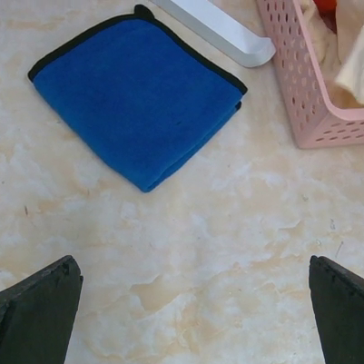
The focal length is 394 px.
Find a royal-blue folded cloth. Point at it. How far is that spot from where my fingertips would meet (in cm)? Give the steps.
Where the fingertips would meet: at (194, 267), depth ≈ 14.9 cm
Royal-blue folded cloth: at (139, 92), depth ≈ 37.7 cm
Ahead = object depth - fingertip depth = 37.7 - 14.9 = 22.8 cm
Right of the fingertips ≈ -5.3 cm
Down from the fingertips ≈ -13.8 cm
Total distance = √(ahead² + right² + down²) = √(22.8² + (-5.3)² + (-13.8)²) = 27.2 cm
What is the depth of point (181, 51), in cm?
39.5
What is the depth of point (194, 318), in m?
0.341
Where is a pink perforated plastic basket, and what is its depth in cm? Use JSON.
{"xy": [348, 126], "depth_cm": 35.2}
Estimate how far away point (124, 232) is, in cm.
35.2
